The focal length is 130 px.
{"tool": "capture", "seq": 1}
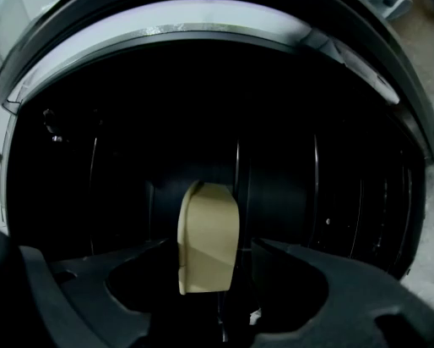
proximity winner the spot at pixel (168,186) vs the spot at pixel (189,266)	The spot at pixel (189,266)
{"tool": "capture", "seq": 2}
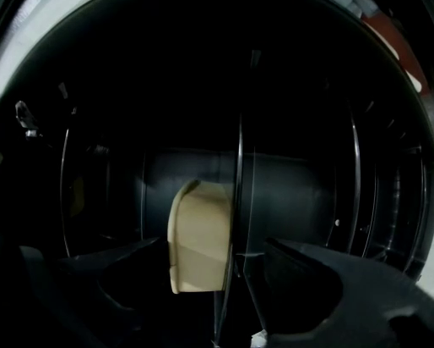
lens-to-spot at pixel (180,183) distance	31 centimetres
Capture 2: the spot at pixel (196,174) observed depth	31 centimetres
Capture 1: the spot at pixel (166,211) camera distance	35 centimetres
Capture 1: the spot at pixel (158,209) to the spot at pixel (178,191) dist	9 centimetres
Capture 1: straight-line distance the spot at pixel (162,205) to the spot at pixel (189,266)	31 centimetres
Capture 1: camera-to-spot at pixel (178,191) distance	36 centimetres
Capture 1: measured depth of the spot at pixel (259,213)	36 centimetres
